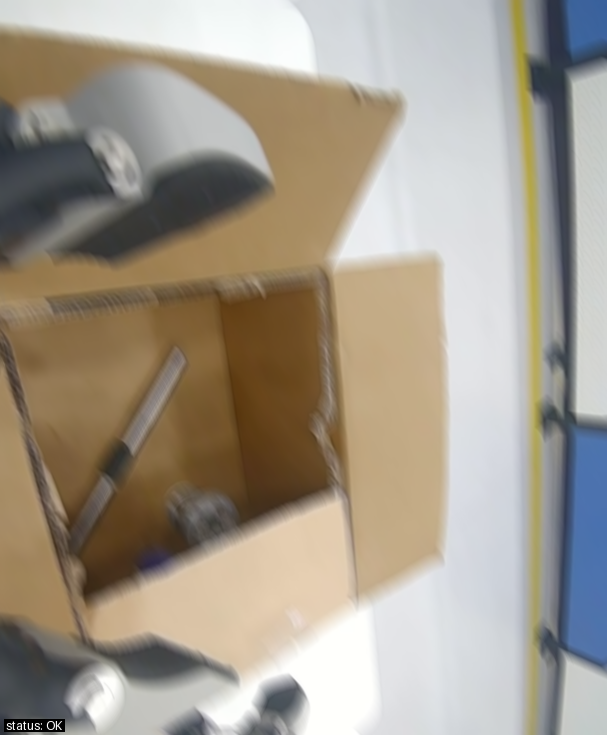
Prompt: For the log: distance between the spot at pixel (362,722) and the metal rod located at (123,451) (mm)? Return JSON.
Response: {"value_mm": 630}

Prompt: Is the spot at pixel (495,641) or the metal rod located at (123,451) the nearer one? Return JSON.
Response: {"value": "metal rod located at (123,451)"}

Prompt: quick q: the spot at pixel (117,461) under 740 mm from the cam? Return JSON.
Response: {"value": true}

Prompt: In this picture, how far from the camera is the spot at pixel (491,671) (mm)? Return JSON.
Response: {"value_mm": 2363}

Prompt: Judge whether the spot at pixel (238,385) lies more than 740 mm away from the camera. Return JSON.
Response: {"value": false}

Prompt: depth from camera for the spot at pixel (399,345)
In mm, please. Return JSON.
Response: {"value_mm": 422}

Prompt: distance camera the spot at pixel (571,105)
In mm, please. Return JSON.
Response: {"value_mm": 2037}

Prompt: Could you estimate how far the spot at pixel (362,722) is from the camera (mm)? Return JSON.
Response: {"value_mm": 705}

